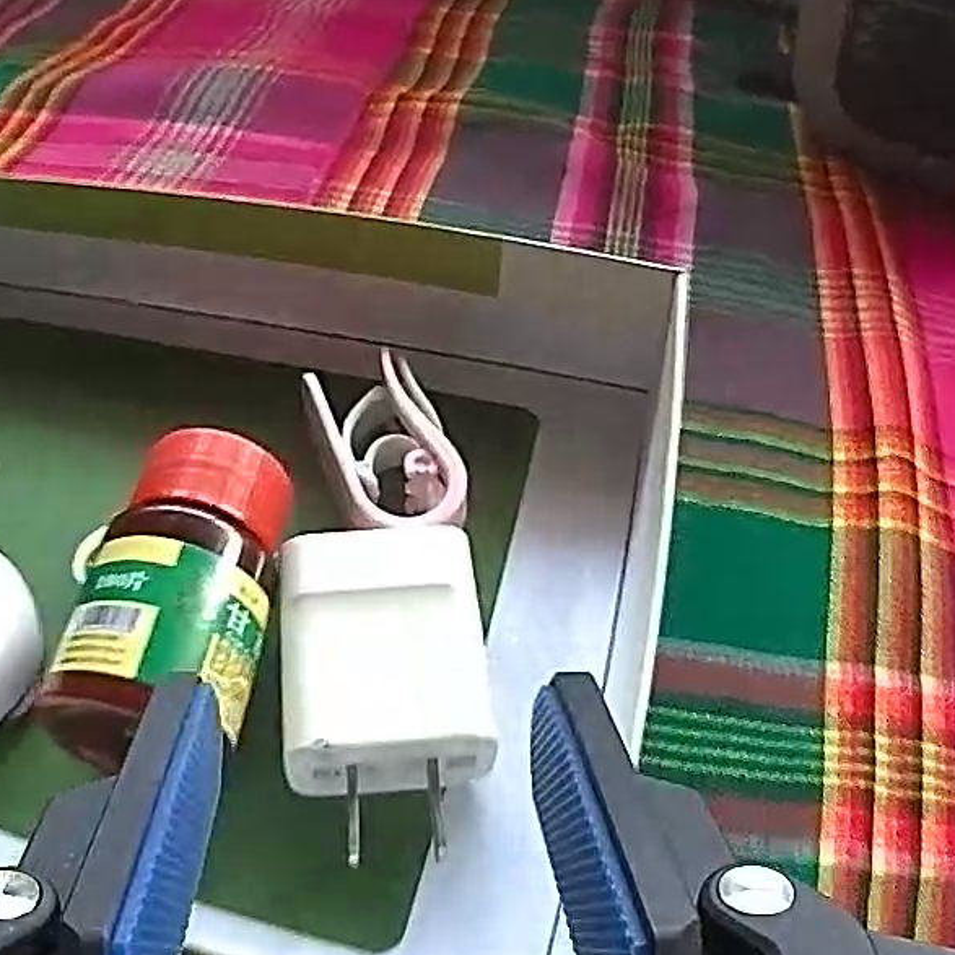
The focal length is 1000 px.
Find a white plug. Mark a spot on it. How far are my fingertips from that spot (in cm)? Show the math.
Where the fingertips would meet: pixel (374, 727), depth ≈ 12.9 cm
White plug: pixel (386, 662), depth ≈ 15.2 cm
Ahead = object depth - fingertip depth = 15.2 - 12.9 = 2.3 cm
Right of the fingertips ≈ 0.2 cm
Down from the fingertips ≈ -0.4 cm
Distance = √(ahead² + right² + down²) = √(2.3² + 0.2² + (-0.4)²) = 2.3 cm
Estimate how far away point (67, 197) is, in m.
0.22
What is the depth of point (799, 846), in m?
0.15
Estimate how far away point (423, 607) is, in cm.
15.9
